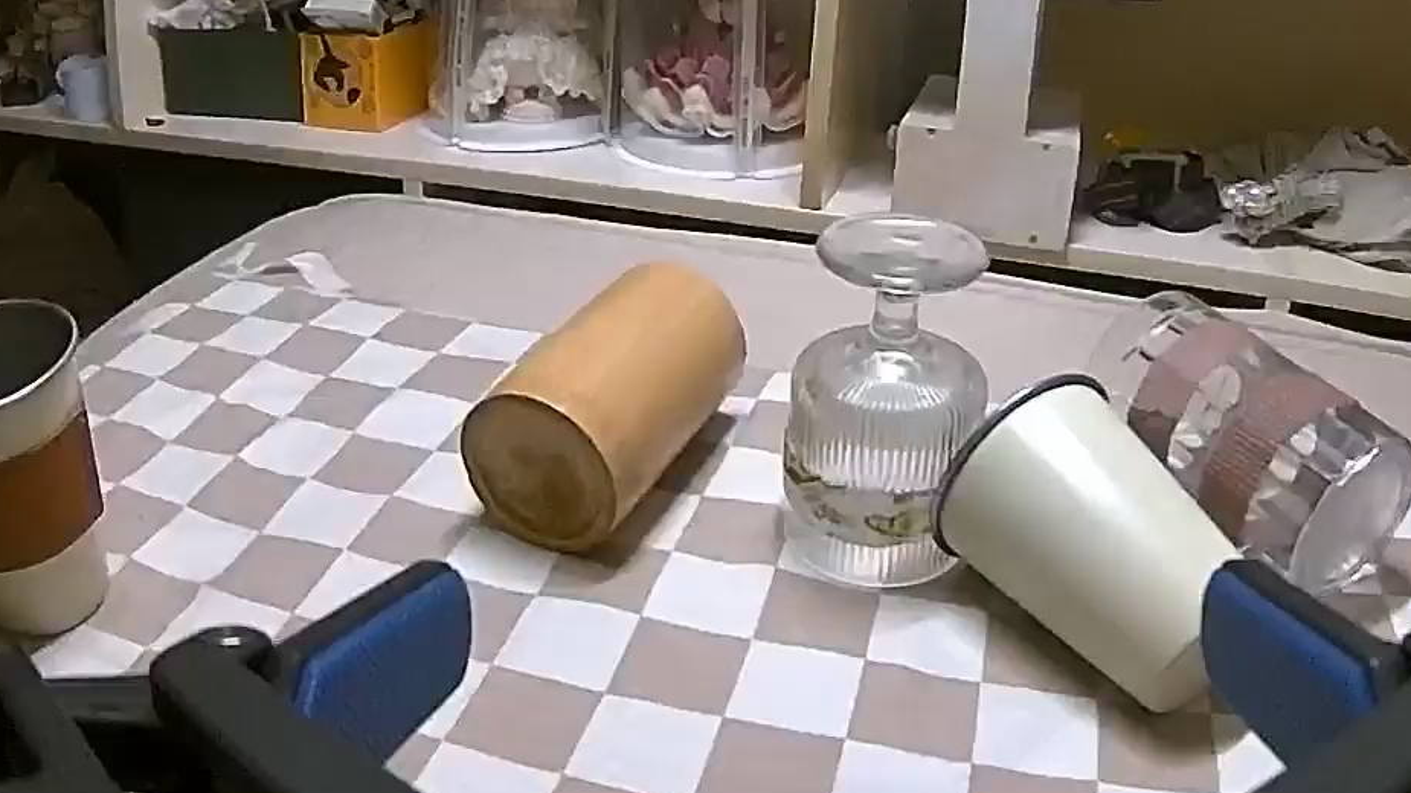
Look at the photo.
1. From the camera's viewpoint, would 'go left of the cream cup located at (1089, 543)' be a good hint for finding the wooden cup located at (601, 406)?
Yes
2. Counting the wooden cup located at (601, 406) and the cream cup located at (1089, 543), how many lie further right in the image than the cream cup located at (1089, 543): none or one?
None
